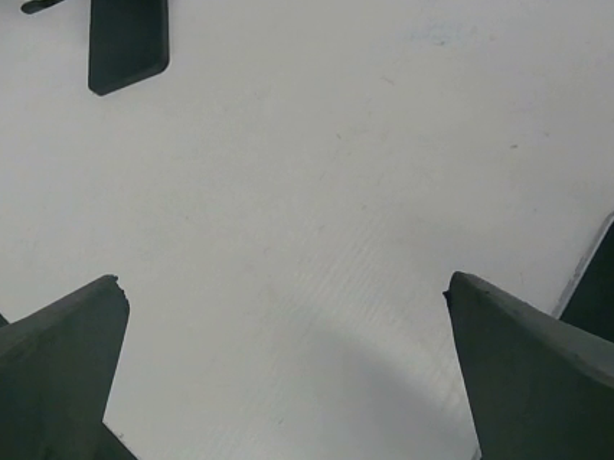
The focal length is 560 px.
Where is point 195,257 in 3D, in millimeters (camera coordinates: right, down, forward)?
(-70, 17, 351)

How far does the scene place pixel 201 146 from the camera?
373 millimetres

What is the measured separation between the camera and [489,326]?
12.1 centimetres

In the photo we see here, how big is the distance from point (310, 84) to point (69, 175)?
0.648ft

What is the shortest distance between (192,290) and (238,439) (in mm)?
92

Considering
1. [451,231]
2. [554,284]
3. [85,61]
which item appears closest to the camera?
[554,284]

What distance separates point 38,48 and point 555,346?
1.639 ft

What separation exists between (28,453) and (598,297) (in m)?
0.235

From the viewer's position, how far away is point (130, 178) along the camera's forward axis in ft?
1.281

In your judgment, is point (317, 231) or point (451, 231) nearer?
point (451, 231)

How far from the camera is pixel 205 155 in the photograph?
1.213 ft

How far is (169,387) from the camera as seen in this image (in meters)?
0.332

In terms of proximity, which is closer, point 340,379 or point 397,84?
point 340,379

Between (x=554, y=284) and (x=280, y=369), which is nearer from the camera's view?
(x=554, y=284)

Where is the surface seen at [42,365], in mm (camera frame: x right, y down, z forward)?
(-48, 24, 100)

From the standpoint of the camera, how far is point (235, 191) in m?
0.352

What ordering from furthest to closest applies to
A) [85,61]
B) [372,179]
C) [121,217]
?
1. [85,61]
2. [121,217]
3. [372,179]

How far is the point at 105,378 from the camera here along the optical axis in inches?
5.24

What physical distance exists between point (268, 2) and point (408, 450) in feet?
0.972

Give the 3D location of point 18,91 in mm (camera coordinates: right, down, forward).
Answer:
(-246, -118, 469)

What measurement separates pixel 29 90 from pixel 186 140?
18.2cm

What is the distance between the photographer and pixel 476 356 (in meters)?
0.129

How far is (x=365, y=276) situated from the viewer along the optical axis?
304 millimetres
